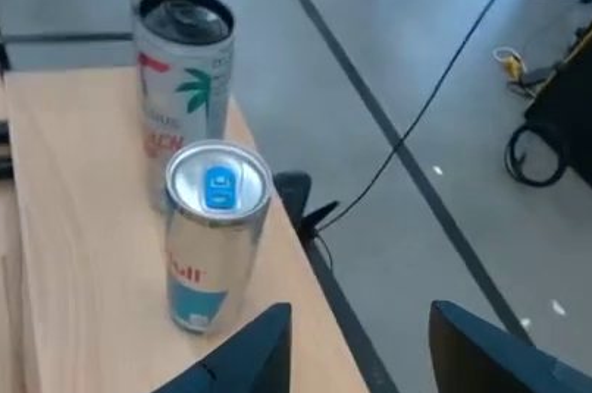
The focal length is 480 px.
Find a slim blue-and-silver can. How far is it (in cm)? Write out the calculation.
Location: (212, 235)
Endpoints: (166, 236), (260, 236)
Size in the image = 260 − 166 = 94 px
True size ≈ 4.8 cm
Depth = focal length × true size / size in the image = 480 × 4.8 / 94 = 24.5 cm
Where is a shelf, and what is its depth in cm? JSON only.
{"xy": [75, 279], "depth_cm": 33.0}
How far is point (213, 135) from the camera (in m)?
0.33
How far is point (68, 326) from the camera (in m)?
0.31
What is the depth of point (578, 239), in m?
1.98
